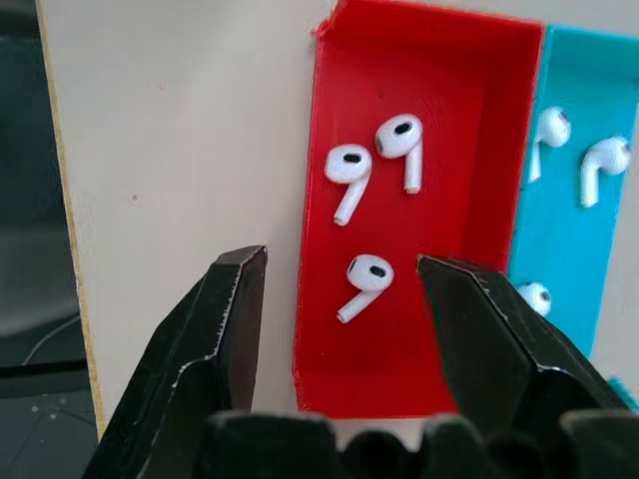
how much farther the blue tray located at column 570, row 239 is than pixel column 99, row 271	0.025 m
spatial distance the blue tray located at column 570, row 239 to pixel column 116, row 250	0.204 m
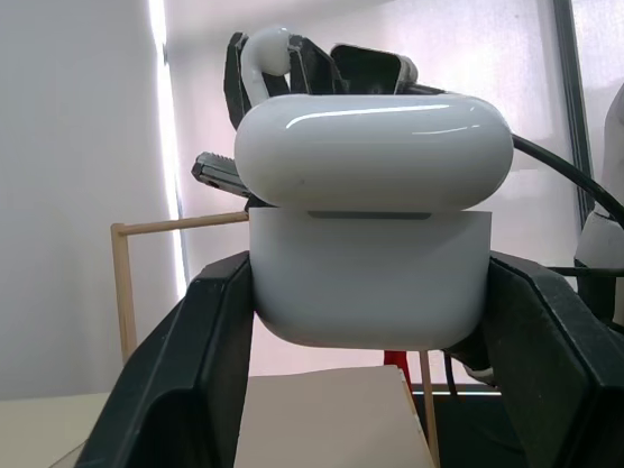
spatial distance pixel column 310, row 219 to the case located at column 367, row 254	0.013 m
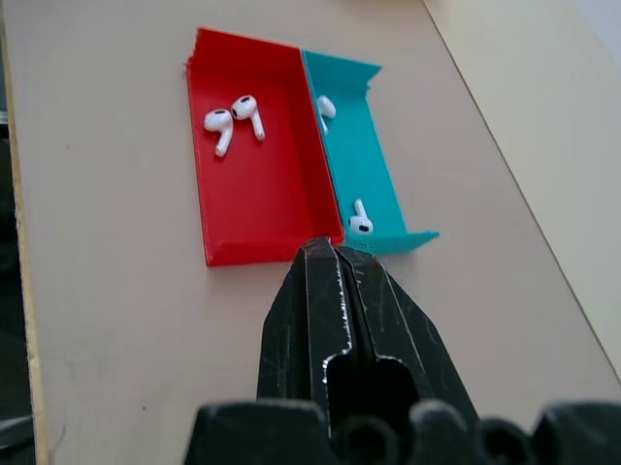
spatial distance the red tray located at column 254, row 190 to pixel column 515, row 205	0.260 m
